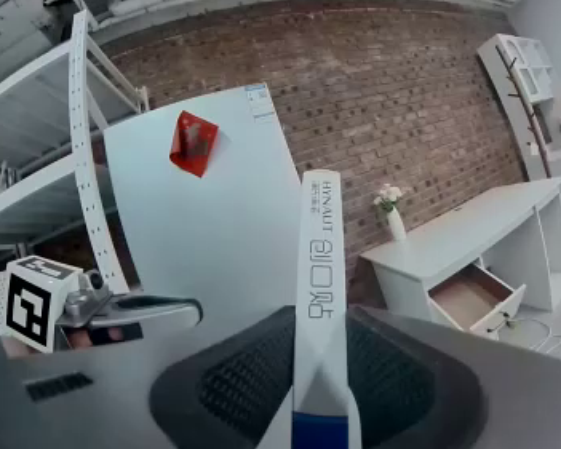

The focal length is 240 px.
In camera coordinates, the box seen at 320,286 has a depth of 4.3 inches.
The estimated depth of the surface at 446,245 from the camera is 35.1 inches.
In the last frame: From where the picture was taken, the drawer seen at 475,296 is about 32.0 inches away.
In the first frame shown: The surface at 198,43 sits 48.9 inches from the camera.
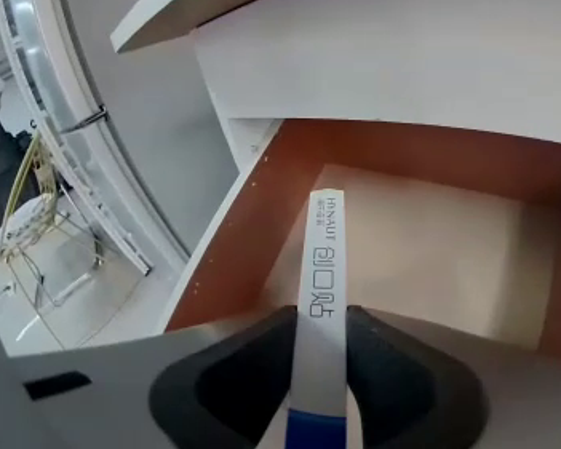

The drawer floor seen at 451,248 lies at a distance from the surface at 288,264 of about 6.7 inches.
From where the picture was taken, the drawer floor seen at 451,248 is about 7.5 inches away.
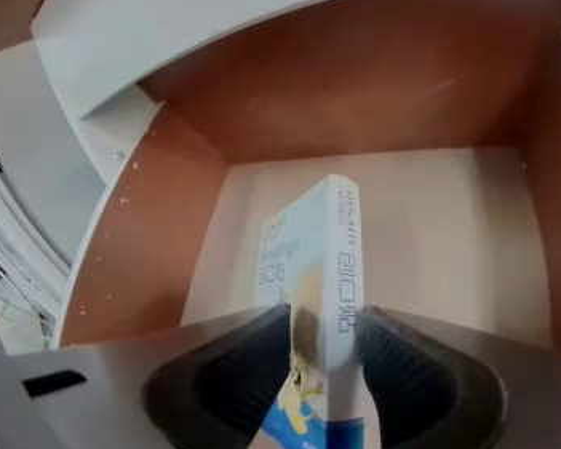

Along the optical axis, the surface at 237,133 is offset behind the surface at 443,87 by 3.5 inches.
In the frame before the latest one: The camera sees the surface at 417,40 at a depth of 3.0 inches.
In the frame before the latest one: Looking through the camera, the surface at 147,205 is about 19.5 inches away.
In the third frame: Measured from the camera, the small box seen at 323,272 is 4.1 inches away.
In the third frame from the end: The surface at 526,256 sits 38.1 inches from the camera.
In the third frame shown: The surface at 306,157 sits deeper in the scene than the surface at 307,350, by 4.1 inches.
